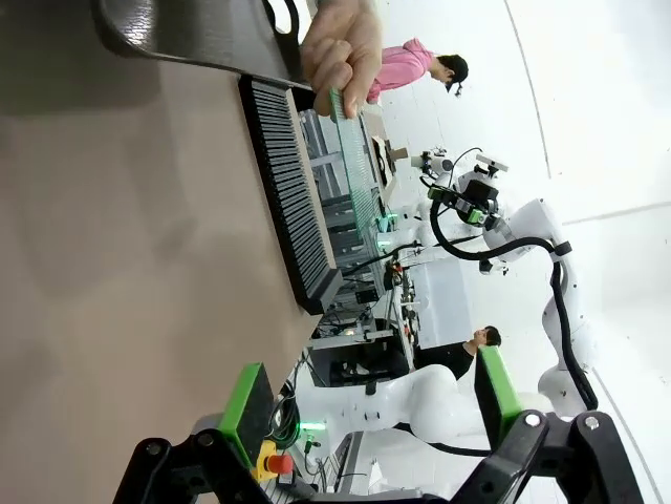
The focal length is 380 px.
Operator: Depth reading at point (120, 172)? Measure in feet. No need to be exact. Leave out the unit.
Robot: 1
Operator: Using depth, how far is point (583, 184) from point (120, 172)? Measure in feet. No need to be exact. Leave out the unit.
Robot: 16
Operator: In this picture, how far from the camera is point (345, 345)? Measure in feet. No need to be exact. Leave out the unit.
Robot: 10
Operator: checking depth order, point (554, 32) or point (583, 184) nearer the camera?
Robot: point (554, 32)
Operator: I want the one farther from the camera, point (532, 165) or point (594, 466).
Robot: point (532, 165)
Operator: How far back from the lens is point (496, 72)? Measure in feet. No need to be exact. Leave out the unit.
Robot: 12
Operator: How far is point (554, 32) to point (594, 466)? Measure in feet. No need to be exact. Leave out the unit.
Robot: 16
